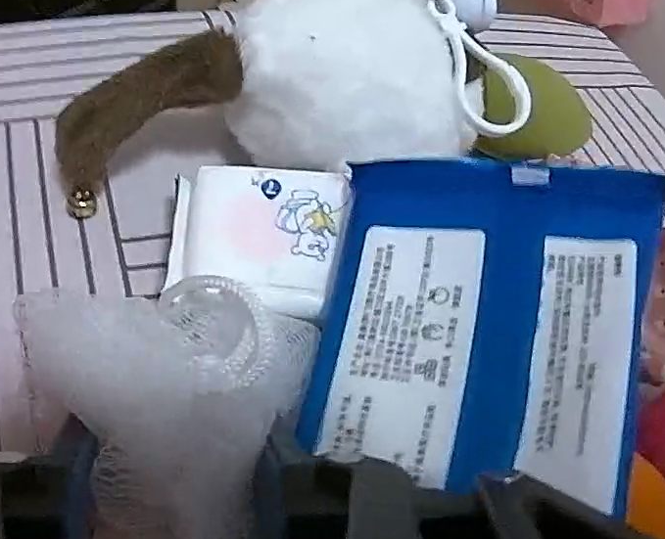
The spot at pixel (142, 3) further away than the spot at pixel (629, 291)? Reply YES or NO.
YES
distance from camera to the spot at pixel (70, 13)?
0.728 metres
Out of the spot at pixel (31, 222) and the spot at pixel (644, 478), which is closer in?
the spot at pixel (644, 478)
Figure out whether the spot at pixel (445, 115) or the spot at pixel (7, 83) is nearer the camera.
the spot at pixel (445, 115)
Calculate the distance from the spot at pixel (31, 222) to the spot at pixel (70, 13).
0.615 metres
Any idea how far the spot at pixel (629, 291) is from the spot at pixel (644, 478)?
0.043 metres
